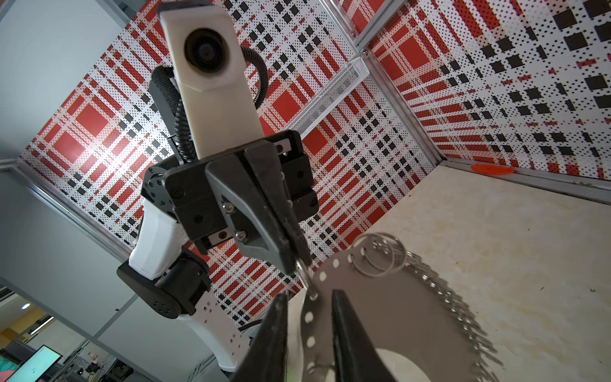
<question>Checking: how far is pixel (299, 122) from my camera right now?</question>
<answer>Approx. 68.7 cm</answer>
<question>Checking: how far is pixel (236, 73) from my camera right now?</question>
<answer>Approx. 12.2 cm</answer>
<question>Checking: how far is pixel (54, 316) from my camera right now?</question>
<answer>Approx. 82.9 cm</answer>
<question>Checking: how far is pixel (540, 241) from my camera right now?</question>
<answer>Approx. 36.7 cm</answer>
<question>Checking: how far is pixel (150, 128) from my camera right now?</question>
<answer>Approx. 69.4 cm</answer>
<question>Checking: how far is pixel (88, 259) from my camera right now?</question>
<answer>Approx. 78.5 cm</answer>
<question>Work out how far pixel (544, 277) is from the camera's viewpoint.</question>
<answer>Approx. 33.1 cm</answer>
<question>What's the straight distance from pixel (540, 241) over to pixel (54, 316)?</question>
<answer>Approx. 150.4 cm</answer>
